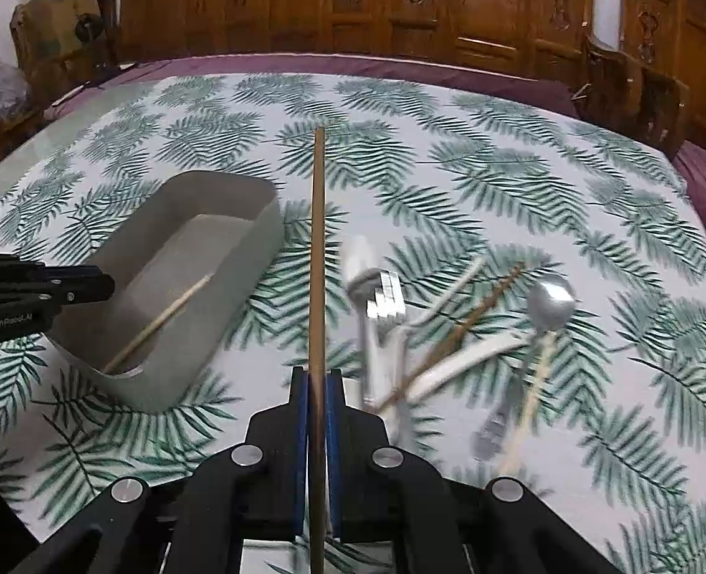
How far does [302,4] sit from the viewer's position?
44.88 inches

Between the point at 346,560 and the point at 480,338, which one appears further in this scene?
the point at 480,338

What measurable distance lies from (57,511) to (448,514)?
0.267 meters

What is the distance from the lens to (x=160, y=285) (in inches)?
12.14

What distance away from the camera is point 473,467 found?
208 millimetres

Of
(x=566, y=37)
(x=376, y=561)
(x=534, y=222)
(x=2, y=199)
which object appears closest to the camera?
(x=376, y=561)

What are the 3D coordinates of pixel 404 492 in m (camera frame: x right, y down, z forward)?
(0.011, 0.042, 0.070)

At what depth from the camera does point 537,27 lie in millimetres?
922

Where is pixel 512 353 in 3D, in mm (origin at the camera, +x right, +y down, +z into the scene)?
(117, 48, 261)

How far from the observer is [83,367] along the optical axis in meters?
0.202

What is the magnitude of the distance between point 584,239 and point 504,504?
0.361 metres

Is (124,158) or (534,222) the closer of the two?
(534,222)

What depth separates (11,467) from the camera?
18.3cm

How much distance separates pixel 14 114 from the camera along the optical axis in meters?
1.159

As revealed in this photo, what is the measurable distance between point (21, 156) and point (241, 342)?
31.95 inches

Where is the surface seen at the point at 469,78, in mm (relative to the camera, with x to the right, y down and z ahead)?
(362, -620, 993)

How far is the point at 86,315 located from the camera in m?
0.263

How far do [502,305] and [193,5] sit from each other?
5.825 feet

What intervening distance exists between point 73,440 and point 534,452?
0.319 metres

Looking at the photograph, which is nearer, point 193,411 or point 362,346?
point 193,411

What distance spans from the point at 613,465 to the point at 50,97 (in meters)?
2.177

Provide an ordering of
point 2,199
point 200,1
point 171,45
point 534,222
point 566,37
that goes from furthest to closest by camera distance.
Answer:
point 171,45, point 200,1, point 566,37, point 2,199, point 534,222

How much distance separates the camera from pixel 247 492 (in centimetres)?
7.0
